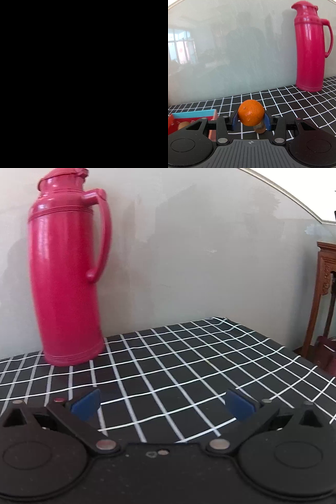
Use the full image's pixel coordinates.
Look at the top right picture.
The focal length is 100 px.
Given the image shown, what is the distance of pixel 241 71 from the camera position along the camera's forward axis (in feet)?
1.354

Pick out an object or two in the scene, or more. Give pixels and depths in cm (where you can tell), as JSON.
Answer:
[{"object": "tall pink thermos jug", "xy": [310, 51], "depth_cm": 30.2}, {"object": "orange mandarin", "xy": [250, 114], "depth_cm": 11.6}, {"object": "small brown fruit", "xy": [259, 128], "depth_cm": 21.0}, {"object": "brown kiwi", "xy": [183, 124]}]

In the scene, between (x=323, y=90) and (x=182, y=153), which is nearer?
(x=182, y=153)

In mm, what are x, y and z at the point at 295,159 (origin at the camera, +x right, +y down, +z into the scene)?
(25, 43, 38)

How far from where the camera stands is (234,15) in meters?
0.321

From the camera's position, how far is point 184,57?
355mm

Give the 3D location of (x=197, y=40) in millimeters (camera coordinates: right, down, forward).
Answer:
(-233, -192, 340)

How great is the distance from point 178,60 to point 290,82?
0.562 meters

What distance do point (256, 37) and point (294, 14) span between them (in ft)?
0.758

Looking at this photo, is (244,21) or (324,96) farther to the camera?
(244,21)

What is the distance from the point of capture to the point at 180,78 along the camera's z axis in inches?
15.19

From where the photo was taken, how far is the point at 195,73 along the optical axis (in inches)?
15.37

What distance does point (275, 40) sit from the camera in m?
0.378

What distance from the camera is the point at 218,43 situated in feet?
1.178

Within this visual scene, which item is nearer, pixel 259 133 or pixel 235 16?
pixel 259 133

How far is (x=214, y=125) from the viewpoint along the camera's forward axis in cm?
8.8

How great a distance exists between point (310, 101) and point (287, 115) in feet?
0.366

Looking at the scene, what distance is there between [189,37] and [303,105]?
0.532 meters
